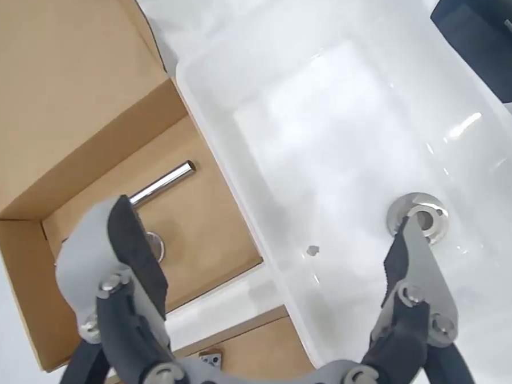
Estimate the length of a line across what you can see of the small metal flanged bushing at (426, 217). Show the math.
Physical size ≈ 5.7 cm
Opposite edges: (388, 210), (448, 222)
Size in pixels = √((448 − 388)² + (222 − 210)²) = 61 px
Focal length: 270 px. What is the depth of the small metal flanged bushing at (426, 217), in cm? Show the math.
Depth = focal length × physical size / size in pixels = 270 × 5.7 / 61 = 25.2 cm
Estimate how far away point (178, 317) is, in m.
0.337
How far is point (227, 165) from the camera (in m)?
0.224
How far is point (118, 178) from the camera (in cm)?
36.9
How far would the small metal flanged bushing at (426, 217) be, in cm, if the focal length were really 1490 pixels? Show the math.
Depth = focal length × physical size / size in pixels = 1490 × 5.7 / 61 = 139.2 cm
